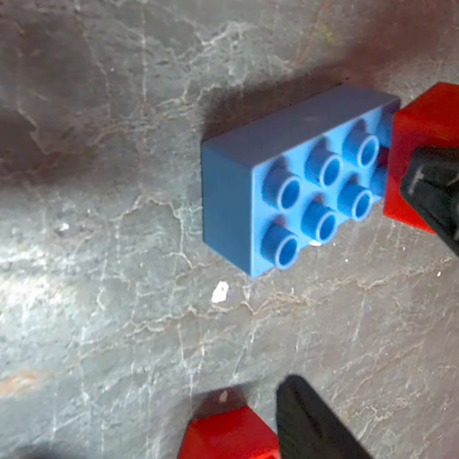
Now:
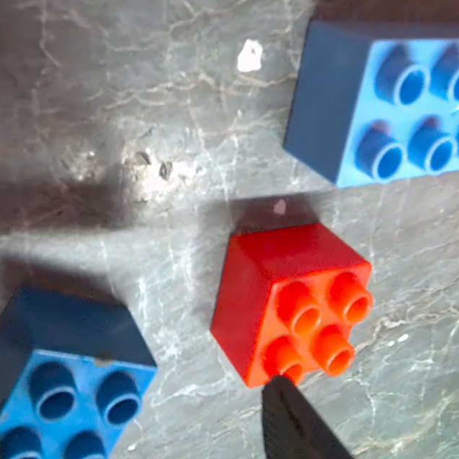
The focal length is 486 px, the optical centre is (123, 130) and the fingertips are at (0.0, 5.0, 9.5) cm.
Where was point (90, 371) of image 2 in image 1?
out of view
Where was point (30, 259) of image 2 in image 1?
[50, 458]
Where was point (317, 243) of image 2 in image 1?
[246, 422]
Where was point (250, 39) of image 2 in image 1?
[221, 281]
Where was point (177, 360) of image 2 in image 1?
out of view
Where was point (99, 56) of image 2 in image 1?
[130, 300]
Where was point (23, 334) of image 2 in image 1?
out of view
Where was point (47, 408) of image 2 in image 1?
out of view
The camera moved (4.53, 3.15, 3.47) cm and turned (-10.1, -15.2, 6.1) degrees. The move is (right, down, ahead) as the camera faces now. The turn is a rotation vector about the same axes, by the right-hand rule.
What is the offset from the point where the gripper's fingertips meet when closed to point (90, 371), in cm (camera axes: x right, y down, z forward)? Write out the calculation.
Match in image 1: out of view, so can't triangulate
Depth by eye ≈ 10.0 cm
Right of the camera ≈ -0.7 cm
Down from the camera ≈ 4.6 cm
From the fingertips = (right, down, depth) − fingertips = (-0.7, 4.6, 10.0) − (0.0, 5.0, 9.5) = (-0.7, -0.4, 0.5) cm
Between the fingers? maybe
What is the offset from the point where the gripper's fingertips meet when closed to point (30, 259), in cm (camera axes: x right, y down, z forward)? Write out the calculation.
Match in image 1: (50, 458)
Lens distortion: small
With the camera's turn undone = (50, 458) rotated by (10.1, 15.2, -6.1) degrees = (208, 345)
Disparity in x = 208 − 30 = 178 px
Pixels from centre = 208 − 123 = 85 px
Depth = (focal length × move right − pixels from centre × move ahead) / disparity = (486 × 4.53 − 85 × 3.47) / 178 = (2201.58 − 294.95) / 178 = 1906.63 / 178 = 10.7 cm
Right of the camera = (x − centre x) × depth / focal length = (30 − 123) × 10.7 / 486 = -2.0 cm
Down from the camera = (y − centre y) × depth / focal length = (259 − 130) × 10.7 / 486 = 2.8 cm
From the fingertips = (right, down, depth) − fingertips = (-2.0, 2.8, 10.7) − (0.0, 5.0, 9.5) = (-2.0, -2.2, 1.2) cm
Between the fingers? no
